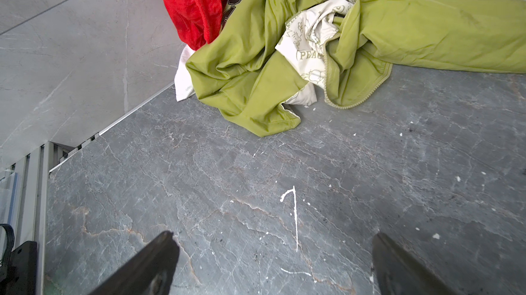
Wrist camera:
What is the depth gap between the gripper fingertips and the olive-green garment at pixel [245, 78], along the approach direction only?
11.3 in
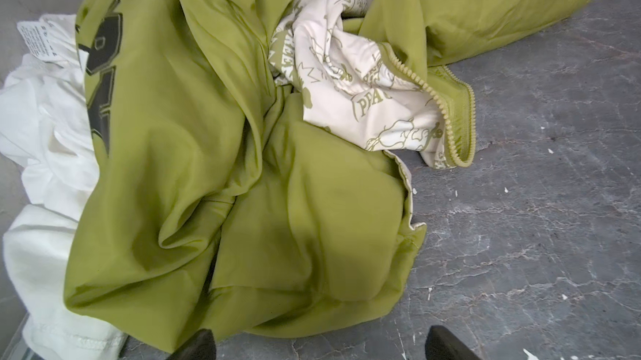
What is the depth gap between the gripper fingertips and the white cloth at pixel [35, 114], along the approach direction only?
6.1 in
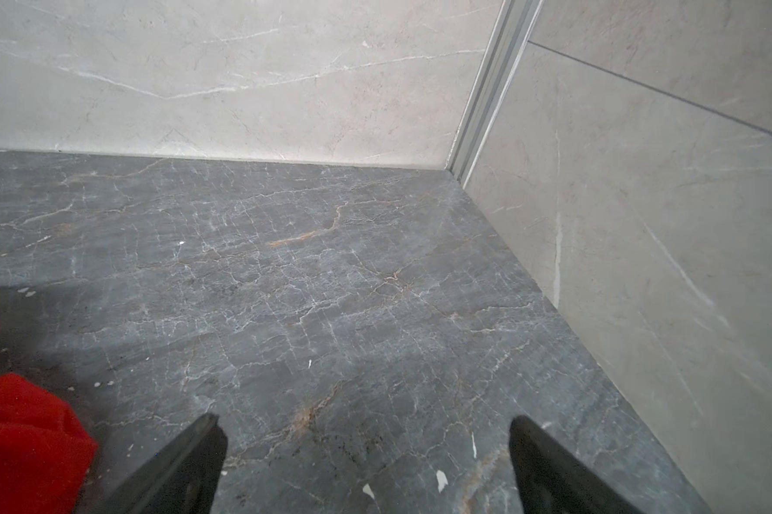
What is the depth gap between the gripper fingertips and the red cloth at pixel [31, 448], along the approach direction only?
0.9 in
